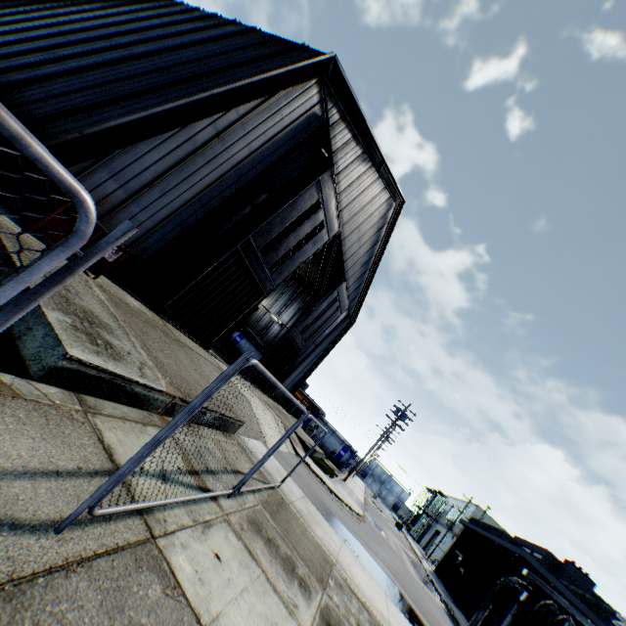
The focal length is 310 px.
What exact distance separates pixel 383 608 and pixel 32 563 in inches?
379

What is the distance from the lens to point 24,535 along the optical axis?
8.00 feet

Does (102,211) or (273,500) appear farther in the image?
(102,211)

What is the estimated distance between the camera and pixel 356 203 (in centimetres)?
1895

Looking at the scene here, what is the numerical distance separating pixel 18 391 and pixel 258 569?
418cm

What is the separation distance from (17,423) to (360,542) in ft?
50.4

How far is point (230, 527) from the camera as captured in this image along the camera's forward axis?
515cm

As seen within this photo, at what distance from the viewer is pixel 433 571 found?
32812 millimetres

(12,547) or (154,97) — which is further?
(154,97)

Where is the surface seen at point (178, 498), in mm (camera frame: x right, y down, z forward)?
(-1801, 2482, 4191)

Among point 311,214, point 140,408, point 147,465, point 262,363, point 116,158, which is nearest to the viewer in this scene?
point 147,465

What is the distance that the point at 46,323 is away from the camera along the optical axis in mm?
4406

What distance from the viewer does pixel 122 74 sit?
393 inches

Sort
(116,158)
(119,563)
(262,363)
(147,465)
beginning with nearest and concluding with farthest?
(119,563) < (147,465) < (116,158) < (262,363)

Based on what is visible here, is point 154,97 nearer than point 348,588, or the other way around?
point 348,588

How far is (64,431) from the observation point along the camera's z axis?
371 cm

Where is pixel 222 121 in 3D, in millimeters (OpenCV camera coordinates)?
(-2938, -6210, 10164)

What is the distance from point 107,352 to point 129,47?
12.7m

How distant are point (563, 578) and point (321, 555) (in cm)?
3129

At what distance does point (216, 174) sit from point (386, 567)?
18549 mm

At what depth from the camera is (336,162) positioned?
50.5 ft

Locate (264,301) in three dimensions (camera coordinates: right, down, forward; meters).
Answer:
(-5.49, -1.28, 35.50)

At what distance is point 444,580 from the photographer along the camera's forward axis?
3167 cm
